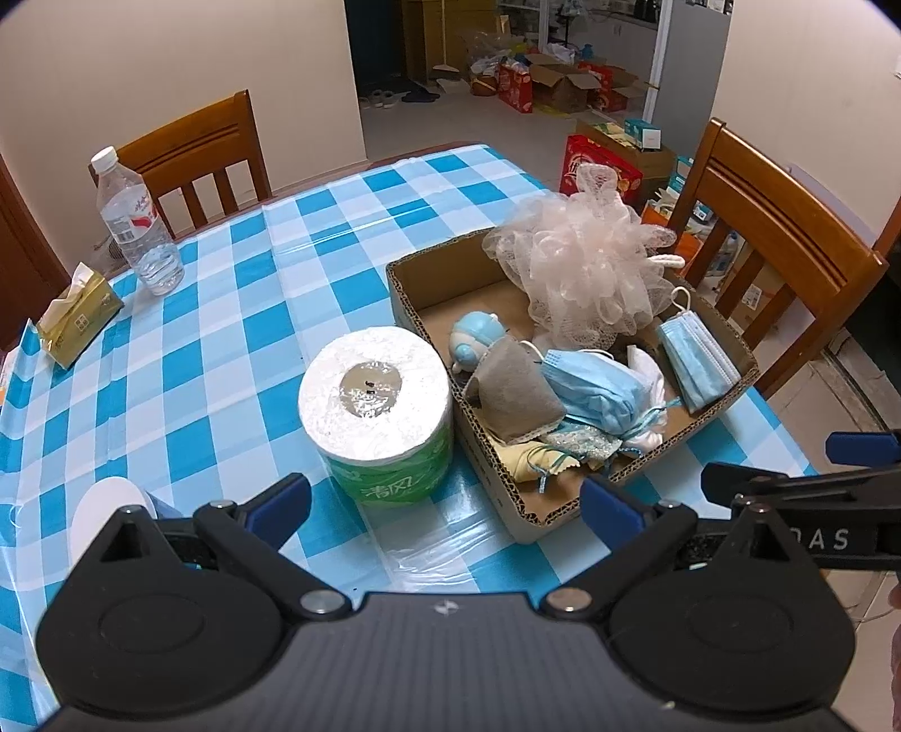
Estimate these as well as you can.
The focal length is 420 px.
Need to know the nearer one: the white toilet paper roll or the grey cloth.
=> the white toilet paper roll
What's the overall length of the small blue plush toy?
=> approx. 4.9 centimetres
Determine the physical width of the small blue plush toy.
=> approx. 3.5 centimetres
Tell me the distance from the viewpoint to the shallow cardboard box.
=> approx. 28.4 centimetres
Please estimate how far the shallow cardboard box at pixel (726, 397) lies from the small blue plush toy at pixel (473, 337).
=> approx. 21.5 centimetres
